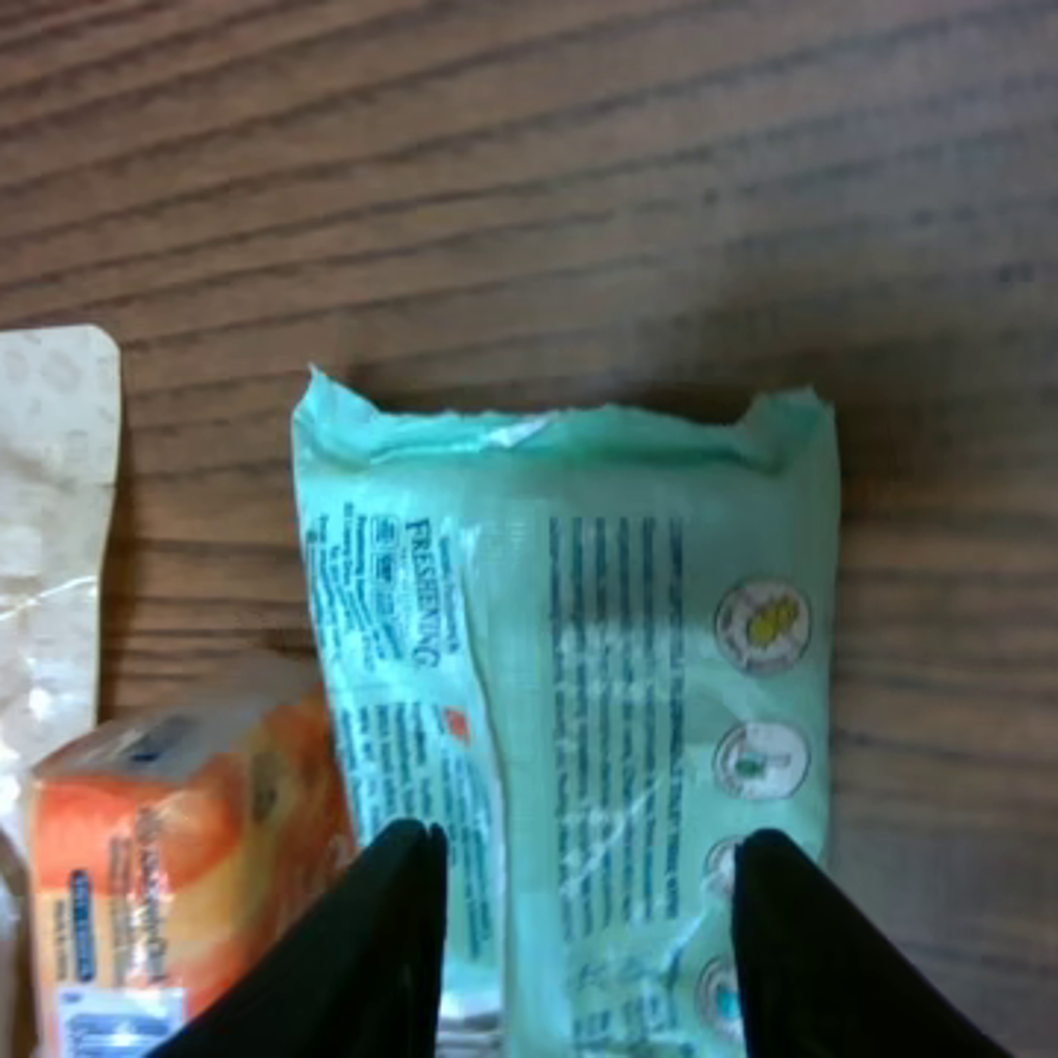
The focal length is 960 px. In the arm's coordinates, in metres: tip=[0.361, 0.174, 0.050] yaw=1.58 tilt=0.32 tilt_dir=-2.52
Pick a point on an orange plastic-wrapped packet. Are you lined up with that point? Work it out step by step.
Orange plastic-wrapped packet: at (189, 812)
Going straight down, the gripper lands at: (640, 750)
Offset right in the picture ~ -0.051 m
Offset up in the picture ~ -0.004 m
Picture right, in the arm's axes = (cos(yaw), sin(yaw)) = (cos(1.58), sin(1.58)) = (-0.009, 1.000)
Picture up, in the arm's axes = (-sin(yaw), cos(yaw)) = (-1.000, -0.009)
Move = offset right * picture right + offset up * picture up = -0.051 * (-0.009, 1.000) + (-0.004) * (-1.000, -0.009) = (0.004, -0.051) m
Goal = tip + move = (0.361, 0.174) + (0.004, -0.051) = (0.365, 0.123) m
Distance to move = sqrt(0.004**2 + (-0.051)**2) = 0.051 m
Lined up (within 0.02 m)? 0.051 >= 0.02, so no
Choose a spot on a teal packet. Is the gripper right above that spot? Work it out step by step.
Teal packet: at (568, 559)
Going straight down, the gripper lands at: (640, 750)
Offset right in the picture ~ -0.010 m
Offset up in the picture ~ 0.025 m
Picture right, in the arm's axes = (cos(yaw), sin(yaw)) = (cos(1.58), sin(1.58)) = (-0.009, 1.000)
Picture up, in the arm's axes = (-sin(yaw), cos(yaw)) = (-1.000, -0.009)
Move = offset right * picture right + offset up * picture up = -0.010 * (-0.009, 1.000) + 0.025 * (-1.000, -0.009) = (-0.025, -0.010) m
Goal = tip + move = (0.361, 0.174) + (-0.025, -0.010) = (0.336, 0.164) m
Distance to move = sqrt((-0.025)**2 + (-0.010)**2) = 0.027 m
Lined up (within 0.02 m)? 0.027 >= 0.02, so no
